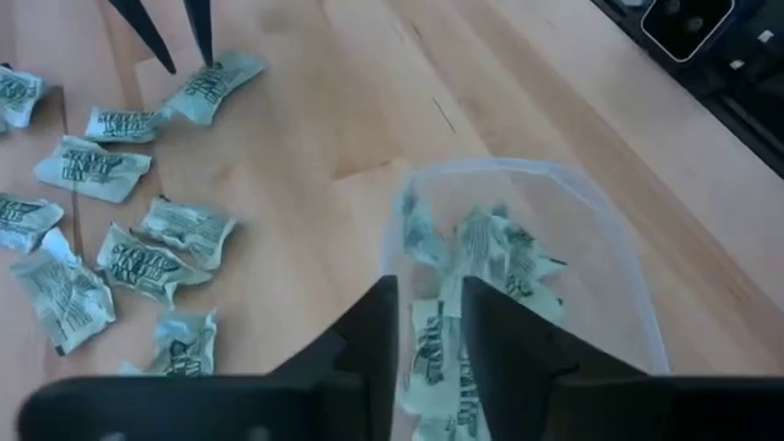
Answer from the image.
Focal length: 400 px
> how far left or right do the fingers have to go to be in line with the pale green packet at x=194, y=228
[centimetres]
left: 11.2
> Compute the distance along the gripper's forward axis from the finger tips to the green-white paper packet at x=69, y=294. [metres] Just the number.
0.065
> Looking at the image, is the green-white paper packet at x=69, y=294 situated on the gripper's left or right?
left
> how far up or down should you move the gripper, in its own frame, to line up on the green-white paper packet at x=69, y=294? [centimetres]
down: 3.9
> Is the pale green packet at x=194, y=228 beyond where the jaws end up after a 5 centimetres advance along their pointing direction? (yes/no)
Yes.
